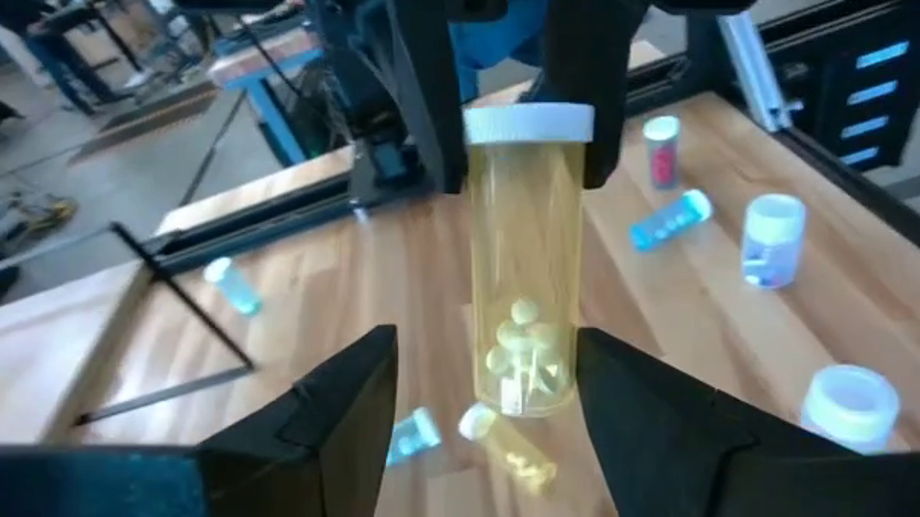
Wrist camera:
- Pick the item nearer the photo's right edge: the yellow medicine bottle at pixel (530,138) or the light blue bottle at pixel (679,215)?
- The light blue bottle
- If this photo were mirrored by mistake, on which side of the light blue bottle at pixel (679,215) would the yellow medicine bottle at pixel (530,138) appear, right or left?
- Right
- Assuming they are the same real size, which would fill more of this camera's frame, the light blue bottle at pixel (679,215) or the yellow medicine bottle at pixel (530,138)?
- The yellow medicine bottle
